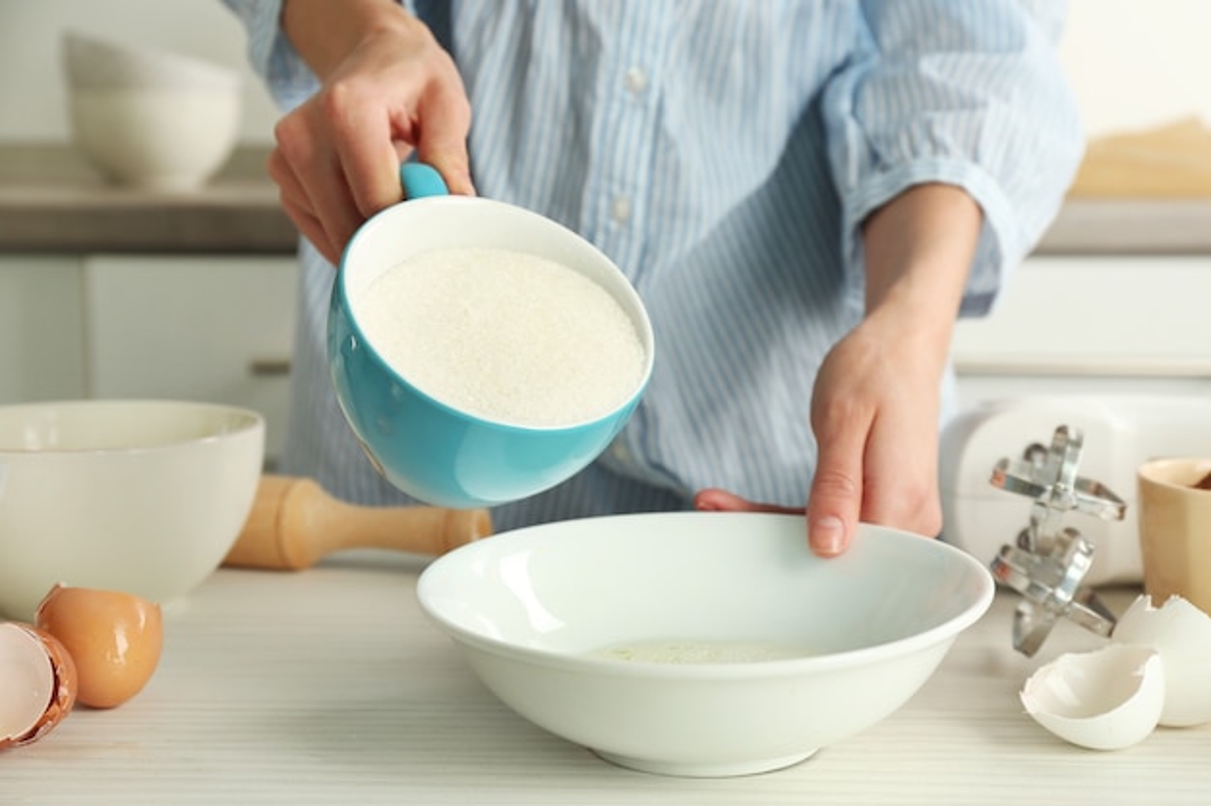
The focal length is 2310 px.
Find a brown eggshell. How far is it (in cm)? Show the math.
Location: (105, 640)
Edges: (55, 586), (144, 685)
Size in pixels = sqrt((144 - 55)^2 + (685 - 586)^2) = 133 px
Actual size ≈ 4.7 cm
Depth = focal length * actual size / size in pixels = 2310 * 4.7 / 133 = 81.6 cm
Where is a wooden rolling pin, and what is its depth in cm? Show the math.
Location: (341, 526)
Edges: (244, 526), (490, 526)
Size in pixels = 490 - 244 = 246 px
Actual size ≈ 10.8 cm
Depth = focal length * actual size / size in pixels = 2310 * 10.8 / 246 = 101.4 cm
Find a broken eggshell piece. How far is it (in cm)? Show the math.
Location: (1099, 696)
Edges: (1024, 704), (1163, 689)
Size in pixels = sqrt((1163 - 1024)^2 + (704 - 689)^2) = 140 px
Actual size ≈ 4.8 cm
Depth = focal length * actual size / size in pixels = 2310 * 4.8 / 140 = 79.2 cm
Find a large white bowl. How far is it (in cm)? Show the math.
Location: (697, 617)
Edges: (438, 625), (968, 625)
Size in pixels = 968 - 438 = 530 px
Actual size ≈ 19.2 cm
Depth = focal length * actual size / size in pixels = 2310 * 19.2 / 530 = 83.7 cm
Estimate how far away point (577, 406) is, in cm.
80.5
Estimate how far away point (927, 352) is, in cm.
94.5
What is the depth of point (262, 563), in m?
1.016
